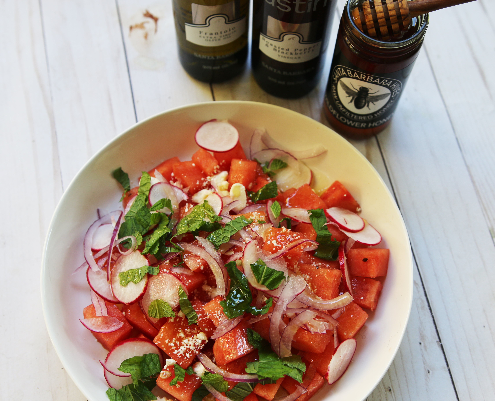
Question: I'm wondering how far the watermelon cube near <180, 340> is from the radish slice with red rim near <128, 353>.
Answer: roughly 42mm

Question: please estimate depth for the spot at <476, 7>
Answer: Looks like 629mm.

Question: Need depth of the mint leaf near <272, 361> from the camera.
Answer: Maybe 449mm.

